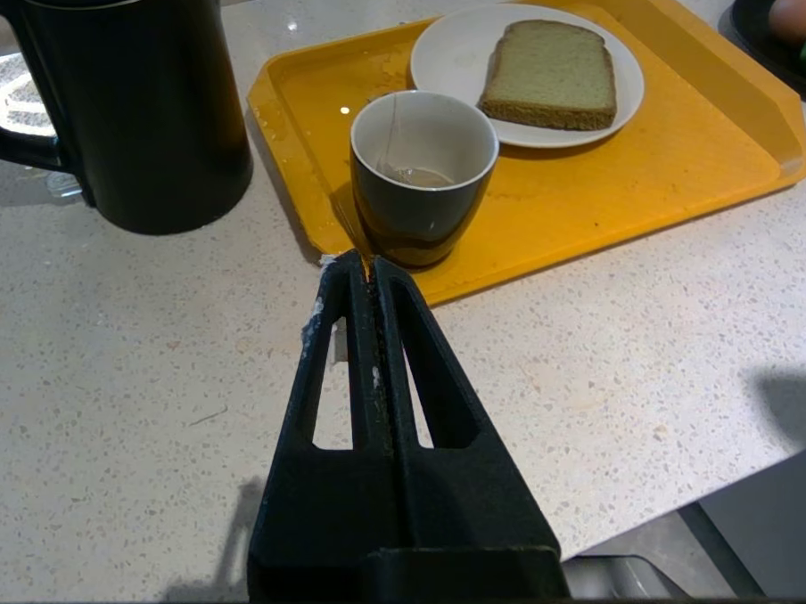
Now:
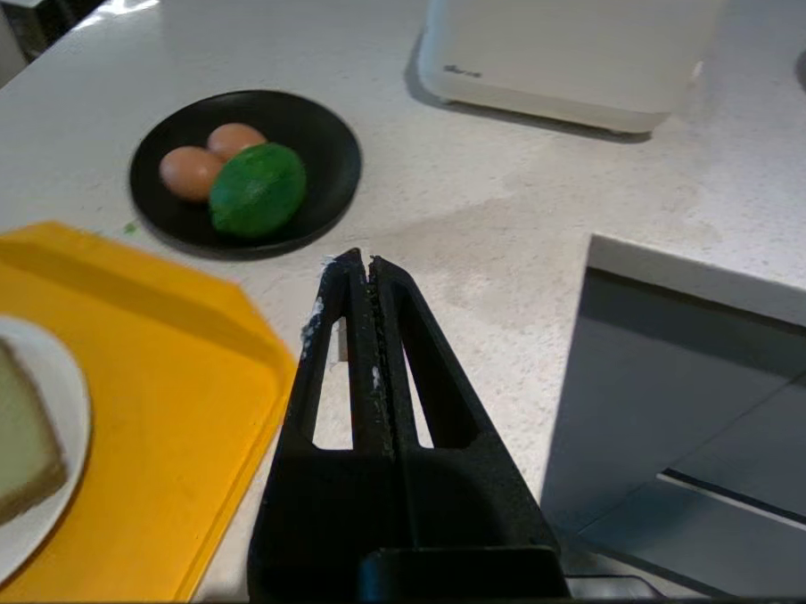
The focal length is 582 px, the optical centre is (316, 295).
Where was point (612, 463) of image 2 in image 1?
hidden
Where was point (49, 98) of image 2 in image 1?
hidden
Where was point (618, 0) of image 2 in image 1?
out of view
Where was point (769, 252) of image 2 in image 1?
out of view
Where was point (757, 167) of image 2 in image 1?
out of view
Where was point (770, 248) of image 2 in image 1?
out of view
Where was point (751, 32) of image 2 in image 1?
out of view
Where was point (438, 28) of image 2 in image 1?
out of view
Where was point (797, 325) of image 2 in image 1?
out of view
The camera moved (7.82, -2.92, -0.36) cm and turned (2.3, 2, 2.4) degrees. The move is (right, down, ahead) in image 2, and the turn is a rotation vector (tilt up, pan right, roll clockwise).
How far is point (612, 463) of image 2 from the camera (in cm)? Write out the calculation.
Same point in image 1: hidden, so can't triangulate
Depth by eye ≈ 79.2 cm
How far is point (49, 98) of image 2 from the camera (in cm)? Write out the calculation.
Same point in image 1: hidden, so can't triangulate
Depth by eye ≈ 58.2 cm
